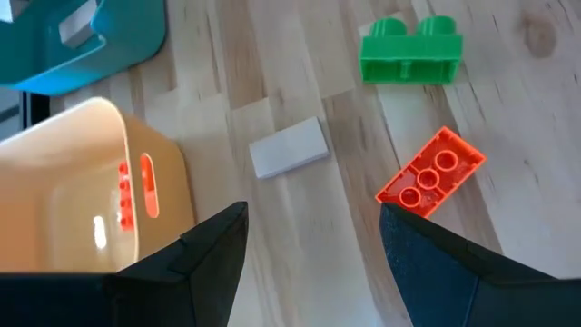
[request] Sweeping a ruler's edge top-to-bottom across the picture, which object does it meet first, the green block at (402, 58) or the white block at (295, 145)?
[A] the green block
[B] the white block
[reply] [A]
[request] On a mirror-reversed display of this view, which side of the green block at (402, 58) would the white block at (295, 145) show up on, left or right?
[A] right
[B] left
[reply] [A]
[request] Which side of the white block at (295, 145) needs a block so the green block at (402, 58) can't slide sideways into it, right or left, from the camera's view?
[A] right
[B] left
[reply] [A]
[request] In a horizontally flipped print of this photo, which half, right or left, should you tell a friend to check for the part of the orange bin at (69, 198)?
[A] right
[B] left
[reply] [A]
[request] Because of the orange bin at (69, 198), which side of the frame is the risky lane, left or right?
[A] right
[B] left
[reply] [B]
